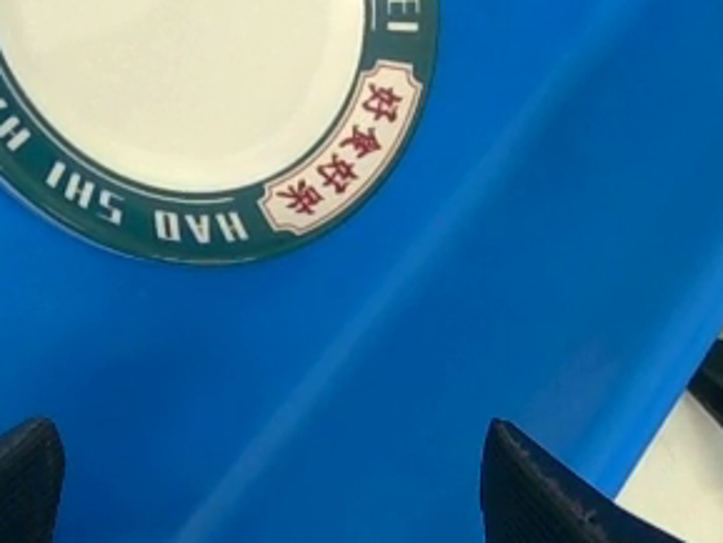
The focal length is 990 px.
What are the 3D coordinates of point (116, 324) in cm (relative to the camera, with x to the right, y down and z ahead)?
(-8.9, 1.9, 35.3)

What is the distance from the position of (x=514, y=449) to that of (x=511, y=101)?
13.38 inches

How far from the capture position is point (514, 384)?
0.333m

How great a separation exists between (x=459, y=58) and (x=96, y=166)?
18.3 centimetres

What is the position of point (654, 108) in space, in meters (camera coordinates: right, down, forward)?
(0.117, -0.065, 0.406)

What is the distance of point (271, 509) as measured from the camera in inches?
14.21

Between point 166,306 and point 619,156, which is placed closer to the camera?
point 166,306

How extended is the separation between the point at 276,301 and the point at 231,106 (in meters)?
0.079

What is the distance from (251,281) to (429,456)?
10.1 centimetres

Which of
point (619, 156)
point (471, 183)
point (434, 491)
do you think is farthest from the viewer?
point (471, 183)

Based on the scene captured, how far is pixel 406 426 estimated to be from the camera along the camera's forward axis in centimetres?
35.0

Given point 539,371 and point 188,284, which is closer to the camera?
point 539,371

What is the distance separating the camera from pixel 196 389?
36.9 centimetres

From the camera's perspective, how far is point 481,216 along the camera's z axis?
423 millimetres

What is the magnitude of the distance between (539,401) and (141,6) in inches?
7.39

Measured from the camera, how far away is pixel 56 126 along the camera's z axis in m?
0.315

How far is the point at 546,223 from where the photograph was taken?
392 mm

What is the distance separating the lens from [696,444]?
531 millimetres

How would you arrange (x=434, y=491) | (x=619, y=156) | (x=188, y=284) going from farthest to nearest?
(x=619, y=156), (x=188, y=284), (x=434, y=491)

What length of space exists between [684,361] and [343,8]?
0.181m

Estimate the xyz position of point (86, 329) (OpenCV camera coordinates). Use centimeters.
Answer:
(-9.9, 2.1, 34.7)

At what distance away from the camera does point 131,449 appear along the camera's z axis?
0.354 m

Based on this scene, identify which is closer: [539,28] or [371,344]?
[371,344]
